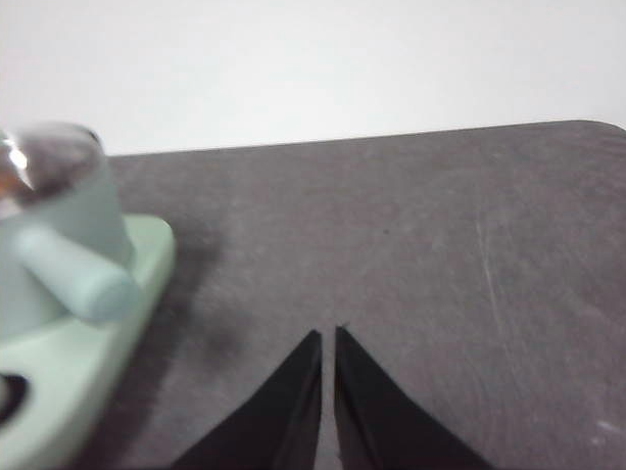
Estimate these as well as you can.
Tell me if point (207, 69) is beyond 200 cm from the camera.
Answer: No.
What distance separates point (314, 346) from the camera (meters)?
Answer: Approx. 0.110 m.
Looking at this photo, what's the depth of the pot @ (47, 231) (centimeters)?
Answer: Approx. 27.0 cm.
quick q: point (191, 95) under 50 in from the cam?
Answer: Yes.
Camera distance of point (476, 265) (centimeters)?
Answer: Approx. 41.4 cm.
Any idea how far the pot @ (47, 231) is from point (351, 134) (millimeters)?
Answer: Approx. 519 mm.
